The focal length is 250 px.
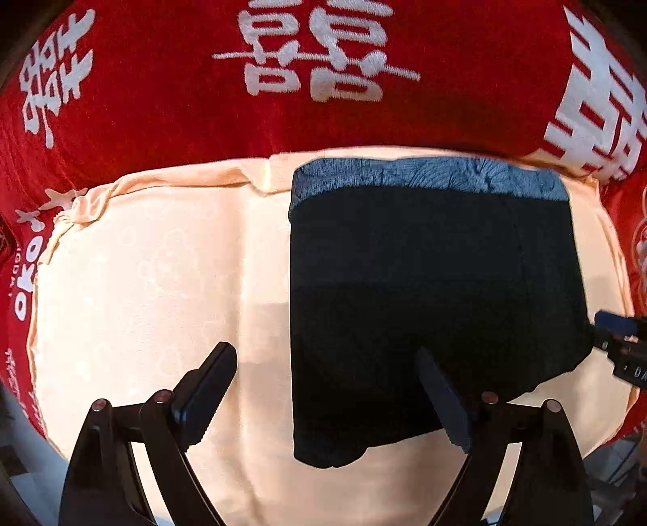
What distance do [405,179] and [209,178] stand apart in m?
0.207

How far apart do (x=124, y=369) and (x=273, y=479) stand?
0.188 m

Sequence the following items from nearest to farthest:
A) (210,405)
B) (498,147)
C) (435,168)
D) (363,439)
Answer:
(210,405) → (363,439) → (435,168) → (498,147)

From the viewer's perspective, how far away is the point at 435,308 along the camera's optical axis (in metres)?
0.123

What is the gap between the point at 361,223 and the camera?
0.142m

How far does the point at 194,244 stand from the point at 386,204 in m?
0.193

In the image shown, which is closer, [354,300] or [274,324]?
[354,300]

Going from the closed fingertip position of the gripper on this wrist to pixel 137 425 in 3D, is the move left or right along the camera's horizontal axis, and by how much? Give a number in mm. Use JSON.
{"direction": "left", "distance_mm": 60}

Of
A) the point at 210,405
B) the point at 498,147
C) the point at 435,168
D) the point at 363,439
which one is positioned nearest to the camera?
the point at 210,405

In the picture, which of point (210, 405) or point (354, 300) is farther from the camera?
point (354, 300)

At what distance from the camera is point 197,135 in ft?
0.671

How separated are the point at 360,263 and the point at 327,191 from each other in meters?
0.054

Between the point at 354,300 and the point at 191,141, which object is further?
the point at 191,141

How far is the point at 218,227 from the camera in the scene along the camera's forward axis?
0.241 metres

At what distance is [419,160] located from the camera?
0.512 ft

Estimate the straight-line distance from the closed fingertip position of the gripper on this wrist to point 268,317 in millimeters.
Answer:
104

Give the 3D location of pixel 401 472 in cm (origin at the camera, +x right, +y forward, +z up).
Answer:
(7.1, 16.9, -18.3)

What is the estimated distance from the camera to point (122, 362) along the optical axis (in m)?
0.187

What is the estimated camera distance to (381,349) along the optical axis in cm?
11.9

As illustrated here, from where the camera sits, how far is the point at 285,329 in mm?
217

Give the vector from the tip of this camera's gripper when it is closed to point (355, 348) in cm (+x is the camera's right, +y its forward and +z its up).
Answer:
(1.6, -1.0, -0.2)

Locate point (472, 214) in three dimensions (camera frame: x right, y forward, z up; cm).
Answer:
(9.8, 14.0, 4.0)

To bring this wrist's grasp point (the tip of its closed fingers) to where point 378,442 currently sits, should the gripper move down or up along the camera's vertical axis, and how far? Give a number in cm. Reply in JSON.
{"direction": "down", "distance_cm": 5.3}

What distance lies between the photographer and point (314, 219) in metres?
0.150

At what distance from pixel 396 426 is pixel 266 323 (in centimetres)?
14.7

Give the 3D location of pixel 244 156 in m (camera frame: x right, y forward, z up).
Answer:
(-0.087, 0.240, 0.130)

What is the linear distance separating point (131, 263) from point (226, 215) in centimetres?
12.6
